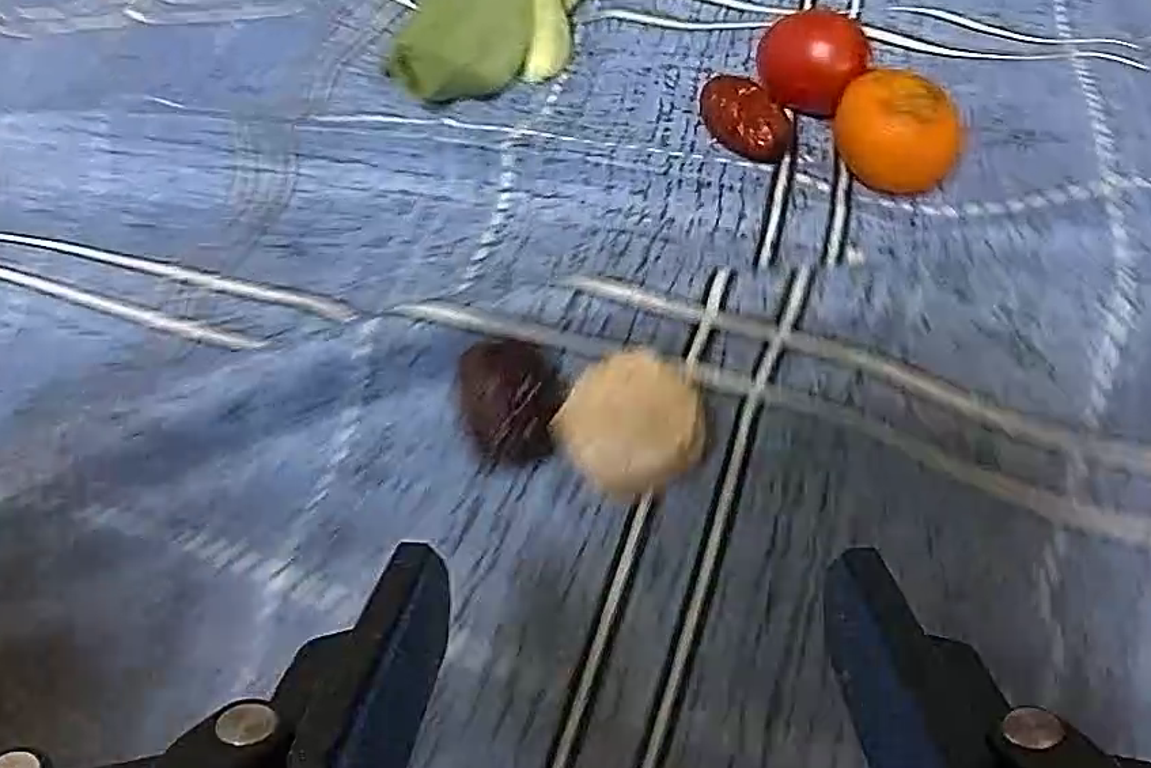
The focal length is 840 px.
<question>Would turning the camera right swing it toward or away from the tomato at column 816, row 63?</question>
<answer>Toward</answer>
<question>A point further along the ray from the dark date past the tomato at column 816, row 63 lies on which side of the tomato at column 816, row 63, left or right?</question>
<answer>Right</answer>
